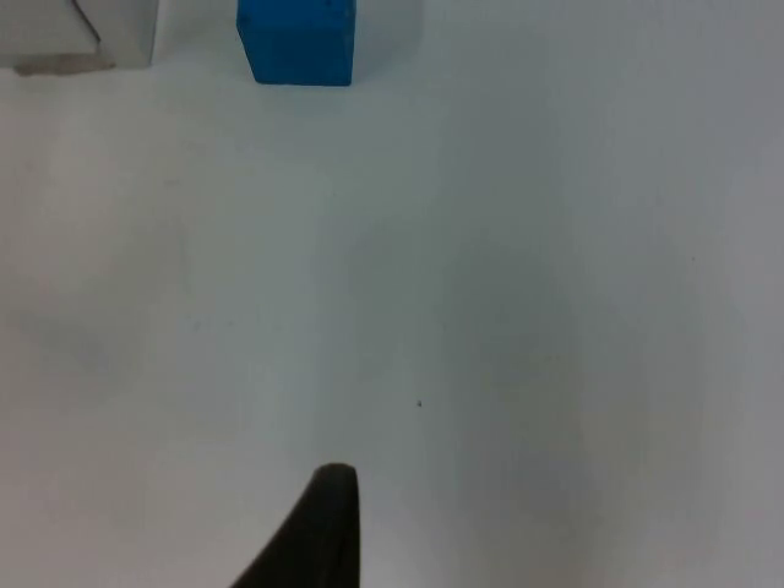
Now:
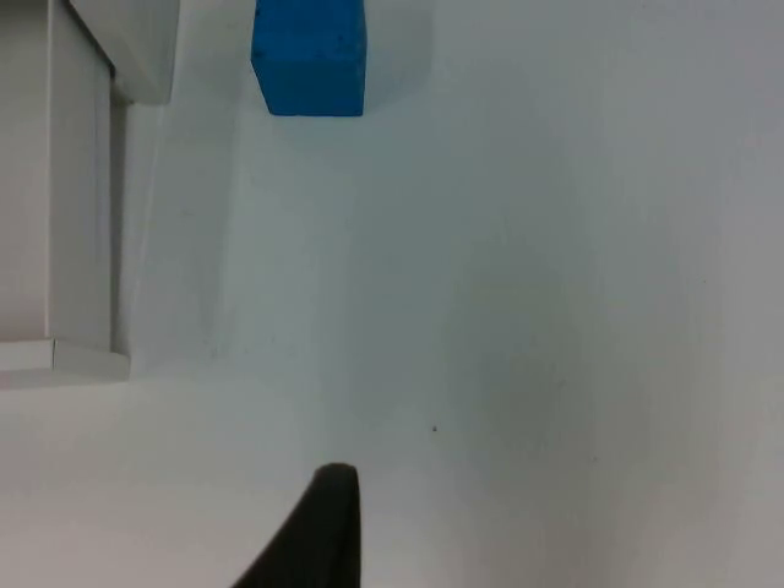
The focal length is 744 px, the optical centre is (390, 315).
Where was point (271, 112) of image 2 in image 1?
[256, 80]
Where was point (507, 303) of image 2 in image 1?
[493, 282]
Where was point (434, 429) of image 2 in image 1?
[415, 408]
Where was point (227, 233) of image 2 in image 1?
[208, 203]
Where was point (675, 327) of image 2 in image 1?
[660, 311]
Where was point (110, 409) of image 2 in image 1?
[85, 381]
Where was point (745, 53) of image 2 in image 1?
[740, 34]
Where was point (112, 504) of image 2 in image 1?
[85, 477]
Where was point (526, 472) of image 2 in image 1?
[506, 453]
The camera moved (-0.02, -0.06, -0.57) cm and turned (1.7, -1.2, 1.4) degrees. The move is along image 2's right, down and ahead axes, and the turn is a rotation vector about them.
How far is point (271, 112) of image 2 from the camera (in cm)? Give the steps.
Match in image 1: (256, 80)
Lens distortion: small
With the camera's turn undone = (256, 80) rotated by (-1.7, 1.2, -1.4) degrees = (268, 108)
Parallax in y = 108 - 112 = -4 px, too small to triangulate
Depth by eye ≈ 40.0 cm
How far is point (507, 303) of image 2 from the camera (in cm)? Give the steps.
Match in image 1: (493, 282)
Lens distortion: small
With the camera's turn undone = (493, 282) rotated by (-1.7, 1.2, -1.4) degrees = (508, 301)
Parallax in y = 301 - 303 = -2 px, too small to triangulate
Depth by eye ≈ 36.9 cm
